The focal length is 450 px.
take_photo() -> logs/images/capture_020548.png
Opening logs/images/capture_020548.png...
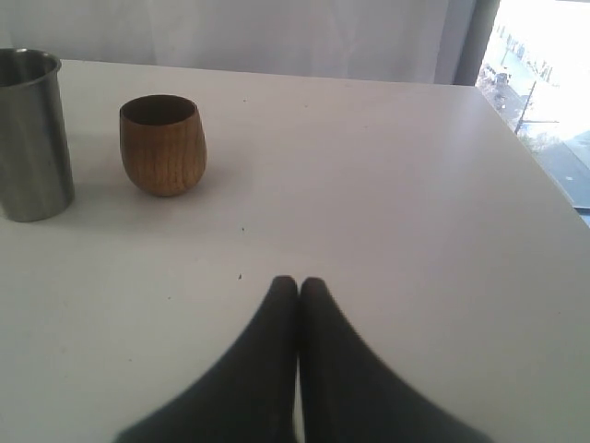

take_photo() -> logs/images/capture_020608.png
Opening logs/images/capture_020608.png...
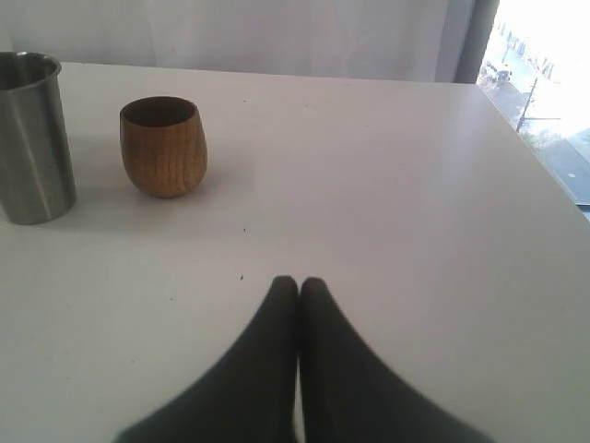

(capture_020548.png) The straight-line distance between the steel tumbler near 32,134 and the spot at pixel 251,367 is 14 inches.
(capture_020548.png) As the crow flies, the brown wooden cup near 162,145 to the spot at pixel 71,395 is 9 inches.
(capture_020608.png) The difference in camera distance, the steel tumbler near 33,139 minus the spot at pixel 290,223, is -3 inches.
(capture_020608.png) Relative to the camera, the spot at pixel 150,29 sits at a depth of 29 inches.
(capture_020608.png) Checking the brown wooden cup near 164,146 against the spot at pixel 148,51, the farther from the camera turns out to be the spot at pixel 148,51.
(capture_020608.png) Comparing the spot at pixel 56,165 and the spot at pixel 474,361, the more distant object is the spot at pixel 56,165.
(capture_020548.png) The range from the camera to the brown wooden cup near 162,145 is 16 inches.
